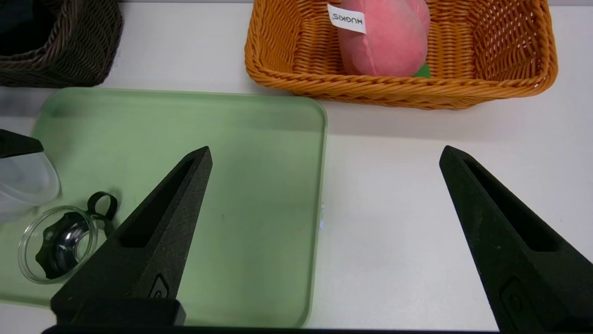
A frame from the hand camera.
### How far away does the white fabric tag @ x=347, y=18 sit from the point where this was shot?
26.7cm.

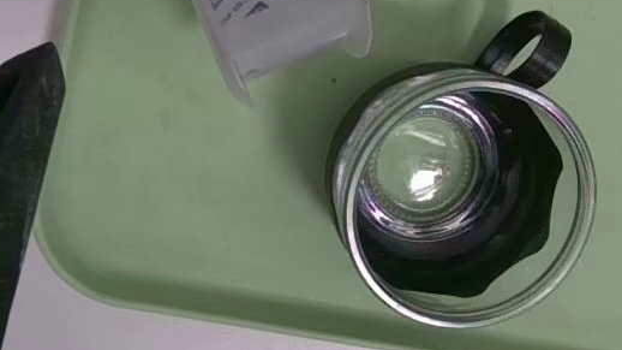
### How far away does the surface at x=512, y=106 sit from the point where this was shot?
24.3cm.

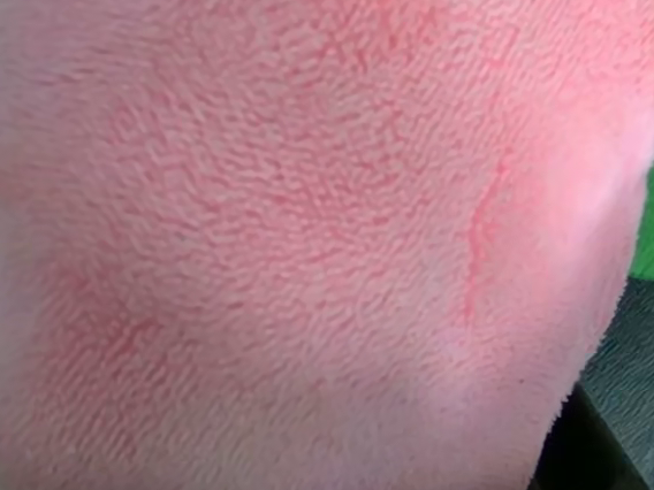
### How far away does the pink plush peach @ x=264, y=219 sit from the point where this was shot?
6.0cm.

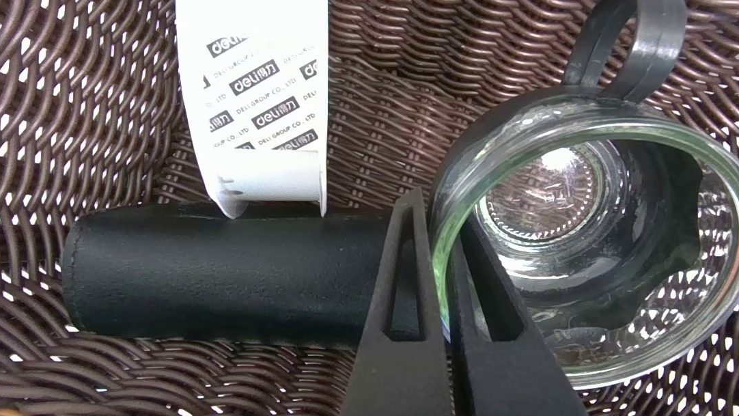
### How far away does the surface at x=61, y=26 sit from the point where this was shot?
15.0cm.

